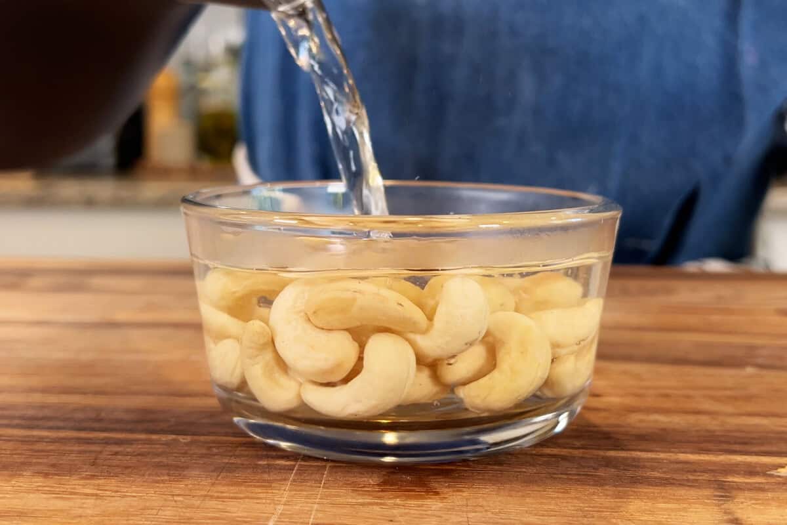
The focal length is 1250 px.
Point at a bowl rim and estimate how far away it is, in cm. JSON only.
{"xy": [397, 224], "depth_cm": 31.0}
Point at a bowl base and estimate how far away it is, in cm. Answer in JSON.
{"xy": [408, 438], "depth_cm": 32.6}
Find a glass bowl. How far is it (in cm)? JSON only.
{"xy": [400, 313], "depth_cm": 31.3}
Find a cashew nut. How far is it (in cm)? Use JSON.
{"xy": [363, 307], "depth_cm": 31.2}
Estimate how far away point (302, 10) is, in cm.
42.7
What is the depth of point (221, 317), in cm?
34.6
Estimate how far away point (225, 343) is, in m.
0.34
